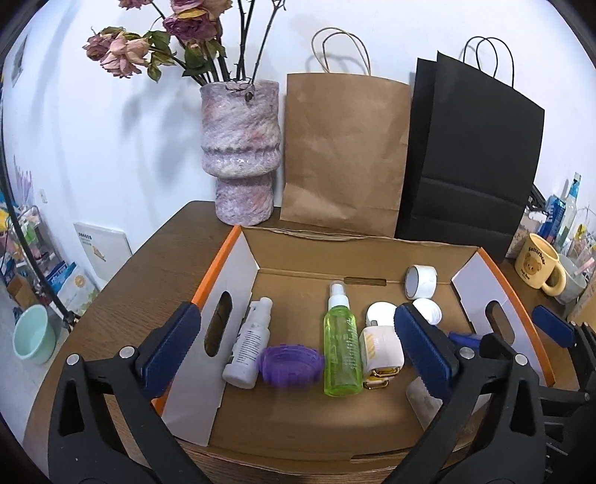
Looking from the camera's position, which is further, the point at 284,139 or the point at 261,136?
the point at 284,139

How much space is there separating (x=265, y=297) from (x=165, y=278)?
0.149m

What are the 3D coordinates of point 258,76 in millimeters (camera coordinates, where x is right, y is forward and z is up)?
(-68, 337, 287)

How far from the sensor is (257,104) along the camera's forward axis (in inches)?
10.91

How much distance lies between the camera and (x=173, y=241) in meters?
0.343

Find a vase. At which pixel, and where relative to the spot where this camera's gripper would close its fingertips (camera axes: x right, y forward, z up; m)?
[241,148], offset (-0.076, 0.169, 0.158)

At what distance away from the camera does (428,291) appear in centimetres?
23.1

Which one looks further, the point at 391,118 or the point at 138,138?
the point at 138,138

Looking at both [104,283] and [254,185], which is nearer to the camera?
[254,185]

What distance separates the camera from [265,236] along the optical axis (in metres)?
0.263

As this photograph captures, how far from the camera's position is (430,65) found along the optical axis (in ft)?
0.736

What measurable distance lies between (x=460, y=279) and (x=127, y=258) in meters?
0.940

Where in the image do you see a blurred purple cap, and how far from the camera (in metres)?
[293, 367], 0.155 metres

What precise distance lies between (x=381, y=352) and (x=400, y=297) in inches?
4.79

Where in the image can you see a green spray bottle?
[341,350]

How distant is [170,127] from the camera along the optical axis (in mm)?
411

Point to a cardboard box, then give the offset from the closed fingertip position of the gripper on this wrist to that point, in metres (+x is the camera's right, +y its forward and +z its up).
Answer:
(335, 420), offset (0.033, 0.012, -0.118)

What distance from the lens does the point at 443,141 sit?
0.258 m

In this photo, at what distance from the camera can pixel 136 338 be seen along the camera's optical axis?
0.617 feet

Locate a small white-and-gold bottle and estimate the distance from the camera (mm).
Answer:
(379, 354), 159 mm

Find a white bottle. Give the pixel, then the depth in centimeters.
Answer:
(249,347), 17.4 centimeters

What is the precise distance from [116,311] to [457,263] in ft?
1.488

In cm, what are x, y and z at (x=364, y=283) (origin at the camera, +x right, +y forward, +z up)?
(8.7, 28.1, -6.1)
